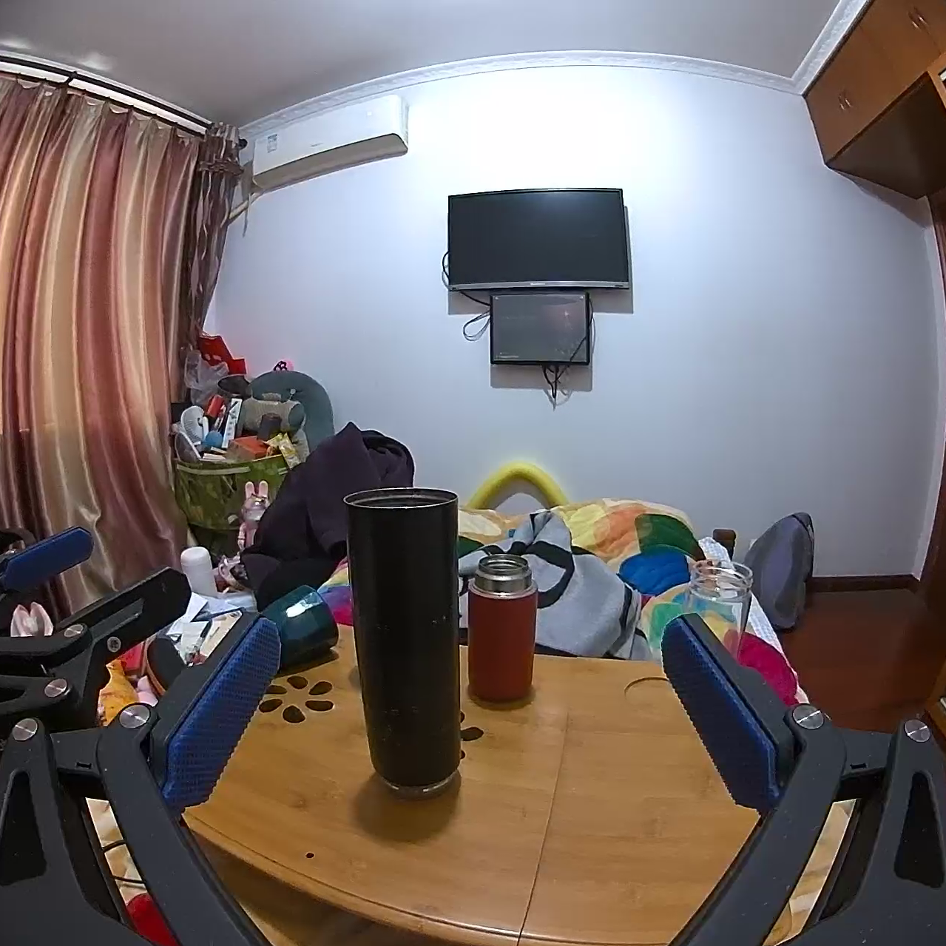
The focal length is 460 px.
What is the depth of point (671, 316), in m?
1.631
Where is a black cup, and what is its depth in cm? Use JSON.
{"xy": [401, 529], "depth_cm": 22.7}
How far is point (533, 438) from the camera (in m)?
1.906
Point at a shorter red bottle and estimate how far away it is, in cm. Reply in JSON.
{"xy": [504, 595], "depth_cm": 36.9}
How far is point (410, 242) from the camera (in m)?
1.820
